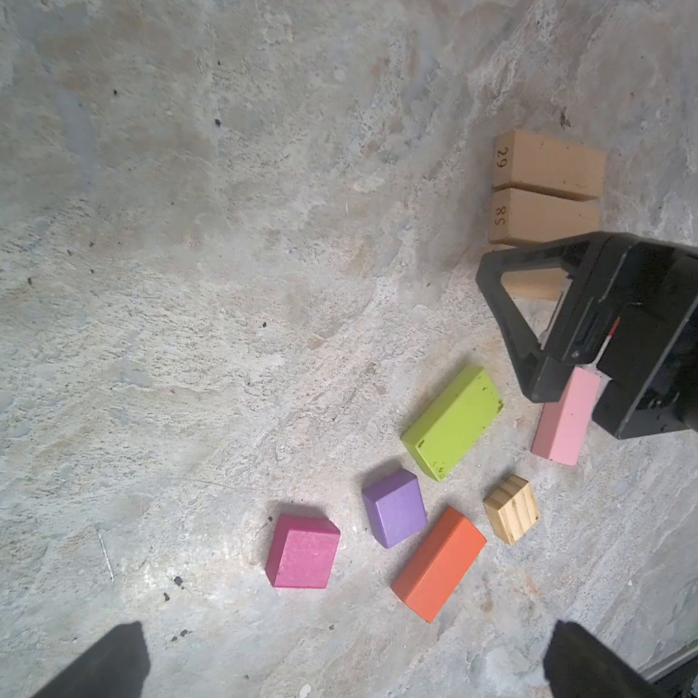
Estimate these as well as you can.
1. To shrink the gap between the green block at column 457, row 417 and the magenta cube at column 306, row 537, which way in the picture should the green block at column 457, row 417 be slid, right or left?
Left.
2. If the pink block at column 566, row 417 were nudged slightly to the left from the camera's view, would the pink block at column 566, row 417 and the green block at column 457, row 417 end up further apart or closer together?
Closer together.
3. In a left-right flipped copy of this picture, which side would the magenta cube at column 306, row 537 be on relative to the pink block at column 566, row 417, right or left?
Right.
4. If the gripper ignored the item closer to the image's bottom edge, which of the magenta cube at column 306, row 537 or the pink block at column 566, row 417 would it pick?
The pink block.
